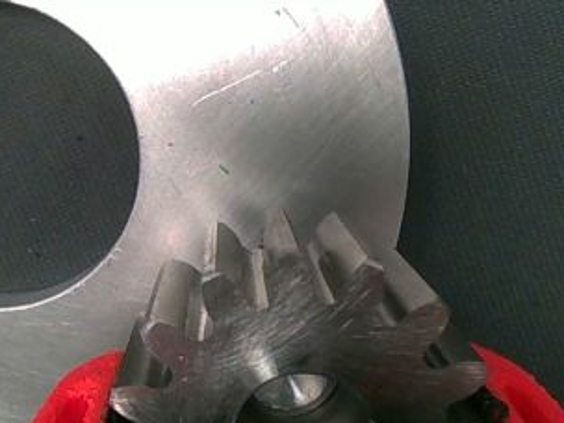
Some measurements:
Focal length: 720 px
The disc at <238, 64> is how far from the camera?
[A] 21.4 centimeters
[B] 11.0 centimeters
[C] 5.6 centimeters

B

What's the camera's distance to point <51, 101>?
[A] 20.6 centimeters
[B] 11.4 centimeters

B

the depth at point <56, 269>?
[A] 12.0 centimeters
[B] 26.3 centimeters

A

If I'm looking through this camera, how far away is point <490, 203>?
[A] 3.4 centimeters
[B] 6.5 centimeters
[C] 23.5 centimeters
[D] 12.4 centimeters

D

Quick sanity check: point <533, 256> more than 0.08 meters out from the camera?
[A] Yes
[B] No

A

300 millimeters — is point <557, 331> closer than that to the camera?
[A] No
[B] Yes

B

